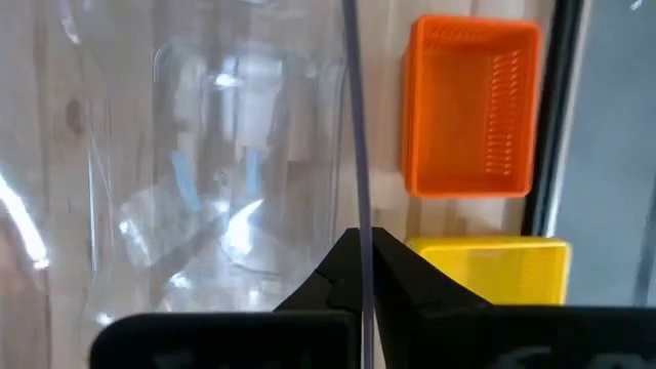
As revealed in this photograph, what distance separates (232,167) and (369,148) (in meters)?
0.141

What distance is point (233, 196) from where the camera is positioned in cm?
33.5

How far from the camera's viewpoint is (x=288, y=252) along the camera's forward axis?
35.1 centimetres

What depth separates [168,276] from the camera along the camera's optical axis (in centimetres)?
33.6

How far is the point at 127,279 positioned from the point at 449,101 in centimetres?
37.7

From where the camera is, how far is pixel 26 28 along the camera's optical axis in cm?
28.9

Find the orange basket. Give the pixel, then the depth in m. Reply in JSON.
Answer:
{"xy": [474, 106], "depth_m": 0.351}

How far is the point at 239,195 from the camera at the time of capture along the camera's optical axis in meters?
0.336

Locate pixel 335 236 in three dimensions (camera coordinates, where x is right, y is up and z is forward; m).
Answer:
(0.001, -0.056, 0.356)

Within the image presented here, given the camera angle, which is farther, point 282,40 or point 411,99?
point 282,40

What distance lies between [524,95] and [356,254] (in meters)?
0.290

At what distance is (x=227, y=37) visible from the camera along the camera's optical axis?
12.34 inches

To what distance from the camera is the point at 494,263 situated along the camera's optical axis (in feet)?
1.233

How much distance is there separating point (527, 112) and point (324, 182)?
0.201 metres

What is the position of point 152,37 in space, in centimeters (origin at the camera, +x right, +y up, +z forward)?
(-17.0, 13.6, 30.4)

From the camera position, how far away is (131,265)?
330 millimetres

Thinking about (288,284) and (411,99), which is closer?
(411,99)
